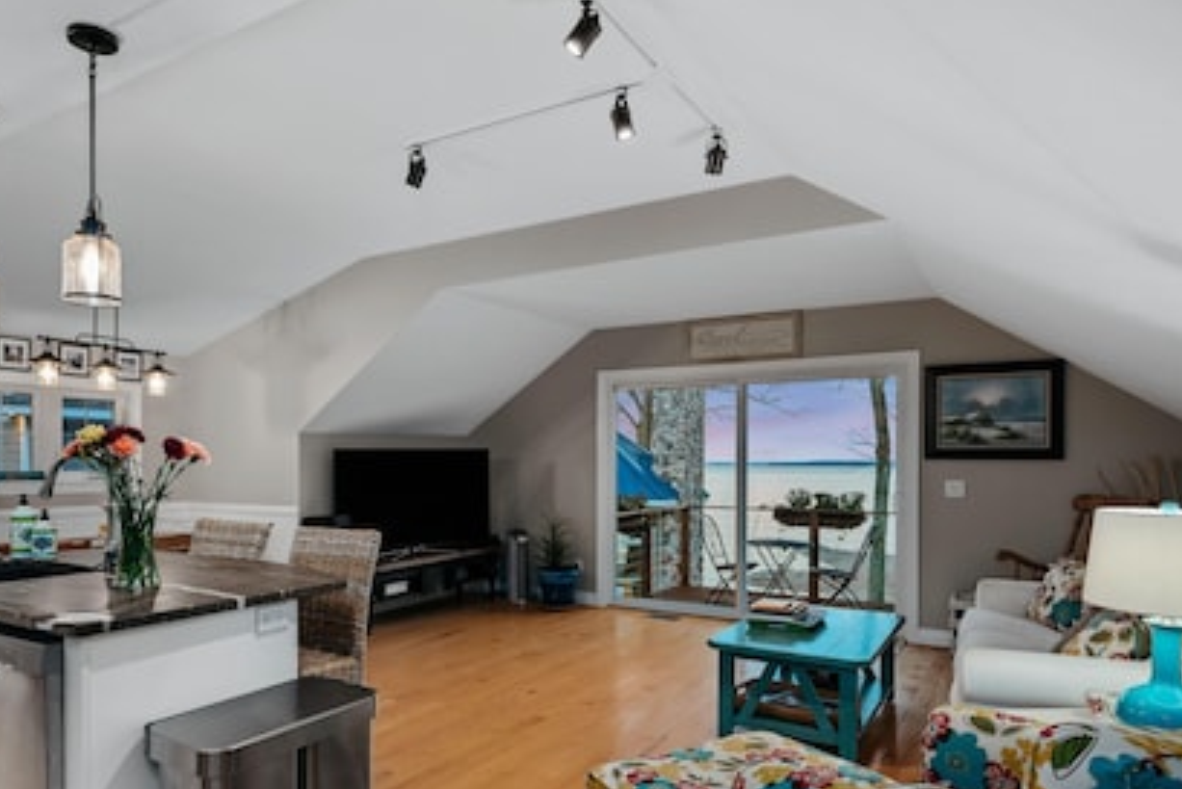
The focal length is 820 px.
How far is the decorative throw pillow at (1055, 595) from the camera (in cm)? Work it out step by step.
Edges: (1060, 558), (1060, 631)
Actual size ≈ 36.0 cm
Apparent size = 631 - 558 = 73 px
Depth = focal length · actual size / apparent size = 820 · 36.0 / 73 = 404.4 cm
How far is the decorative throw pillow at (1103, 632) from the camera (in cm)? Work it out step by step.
Edges: (1059, 646), (1149, 654)
Actual size ≈ 33.8 cm
Apparent size = √((1149 - 1059)² + (654 - 646)²) = 90 px
Depth = focal length · actual size / apparent size = 820 · 33.8 / 90 = 308.0 cm
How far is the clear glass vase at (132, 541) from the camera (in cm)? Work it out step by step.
Edges: (136, 501), (136, 594)
Actual size ≈ 26.9 cm
Apparent size = 594 - 501 = 93 px
Depth = focal length · actual size / apparent size = 820 · 26.9 / 93 = 237.2 cm
